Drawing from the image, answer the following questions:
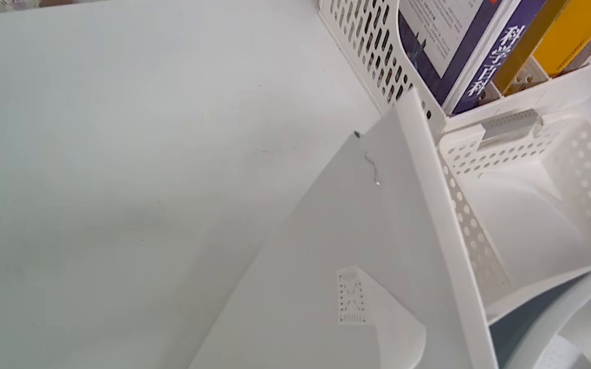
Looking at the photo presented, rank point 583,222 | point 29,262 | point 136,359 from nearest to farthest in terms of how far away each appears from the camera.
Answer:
point 136,359, point 29,262, point 583,222

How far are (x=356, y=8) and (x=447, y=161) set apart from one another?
0.208 meters

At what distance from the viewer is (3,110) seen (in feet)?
1.547

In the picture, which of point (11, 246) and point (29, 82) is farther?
point (29, 82)

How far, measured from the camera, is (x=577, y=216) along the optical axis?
1.511 feet

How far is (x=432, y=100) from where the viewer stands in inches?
16.53

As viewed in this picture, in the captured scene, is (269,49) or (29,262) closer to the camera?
(29,262)

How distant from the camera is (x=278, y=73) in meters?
0.534

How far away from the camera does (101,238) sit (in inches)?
16.25

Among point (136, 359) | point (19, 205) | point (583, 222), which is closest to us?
point (136, 359)

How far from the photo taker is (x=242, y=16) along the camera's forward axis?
0.574 m

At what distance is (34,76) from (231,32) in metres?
0.210

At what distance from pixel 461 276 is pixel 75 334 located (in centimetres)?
35.4

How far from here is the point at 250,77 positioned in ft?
1.721

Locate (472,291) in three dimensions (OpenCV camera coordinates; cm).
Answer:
(5.1, 2.9, 10.9)

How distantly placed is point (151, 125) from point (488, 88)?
35.7 cm

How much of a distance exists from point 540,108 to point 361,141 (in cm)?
43.8

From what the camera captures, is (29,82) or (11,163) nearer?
(11,163)

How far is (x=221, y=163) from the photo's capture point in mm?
462

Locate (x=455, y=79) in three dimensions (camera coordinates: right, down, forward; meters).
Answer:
(0.162, -0.098, 0.407)

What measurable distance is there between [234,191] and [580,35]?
43.6 cm

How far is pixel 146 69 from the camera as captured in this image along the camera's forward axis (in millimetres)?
515

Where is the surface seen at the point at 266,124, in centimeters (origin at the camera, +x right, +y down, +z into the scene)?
(-2.8, -6.1, 49.3)
